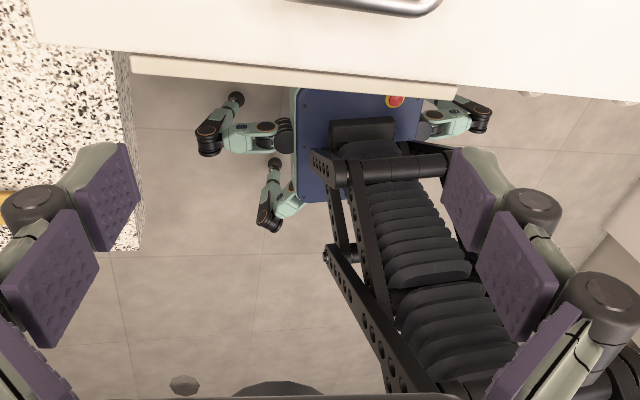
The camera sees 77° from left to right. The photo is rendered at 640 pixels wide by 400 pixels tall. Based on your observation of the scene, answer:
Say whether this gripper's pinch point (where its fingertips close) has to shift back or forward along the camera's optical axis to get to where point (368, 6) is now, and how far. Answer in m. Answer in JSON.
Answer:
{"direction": "forward", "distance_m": 0.073}

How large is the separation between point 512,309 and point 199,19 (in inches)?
9.12

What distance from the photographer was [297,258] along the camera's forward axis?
5.511ft

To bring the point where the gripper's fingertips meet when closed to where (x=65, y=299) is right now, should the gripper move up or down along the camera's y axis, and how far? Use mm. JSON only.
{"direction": "down", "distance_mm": 34}

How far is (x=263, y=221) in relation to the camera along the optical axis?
1.15m

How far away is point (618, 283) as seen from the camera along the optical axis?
0.09 meters

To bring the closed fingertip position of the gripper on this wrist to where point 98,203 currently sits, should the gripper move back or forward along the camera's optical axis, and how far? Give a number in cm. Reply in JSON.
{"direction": "back", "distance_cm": 2.7}

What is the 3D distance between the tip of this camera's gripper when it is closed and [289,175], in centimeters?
126.4

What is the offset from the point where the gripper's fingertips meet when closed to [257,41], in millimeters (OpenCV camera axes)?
(-31, -92, 120)

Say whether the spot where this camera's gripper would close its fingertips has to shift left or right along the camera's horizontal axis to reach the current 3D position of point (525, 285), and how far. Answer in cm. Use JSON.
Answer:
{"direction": "right", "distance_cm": 5.7}

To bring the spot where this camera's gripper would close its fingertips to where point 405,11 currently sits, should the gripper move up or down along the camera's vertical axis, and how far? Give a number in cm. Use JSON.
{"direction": "up", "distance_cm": 9.1}

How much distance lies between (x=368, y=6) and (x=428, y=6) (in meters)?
0.03

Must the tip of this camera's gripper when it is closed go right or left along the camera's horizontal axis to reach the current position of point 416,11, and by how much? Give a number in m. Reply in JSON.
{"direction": "right", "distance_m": 0.061}

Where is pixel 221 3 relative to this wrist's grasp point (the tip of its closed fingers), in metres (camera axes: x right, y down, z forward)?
(-0.049, -0.107, 0.102)

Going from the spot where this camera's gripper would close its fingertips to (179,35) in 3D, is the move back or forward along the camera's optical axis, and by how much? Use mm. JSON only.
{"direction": "forward", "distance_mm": 109}

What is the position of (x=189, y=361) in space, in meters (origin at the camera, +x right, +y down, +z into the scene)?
(-0.648, 0.802, 2.016)

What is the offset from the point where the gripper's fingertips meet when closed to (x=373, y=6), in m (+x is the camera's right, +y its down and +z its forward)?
(0.037, -0.092, 0.073)

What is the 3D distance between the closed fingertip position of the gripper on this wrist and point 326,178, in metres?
0.64

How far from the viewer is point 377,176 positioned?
0.71m

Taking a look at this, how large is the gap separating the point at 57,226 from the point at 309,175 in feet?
3.11
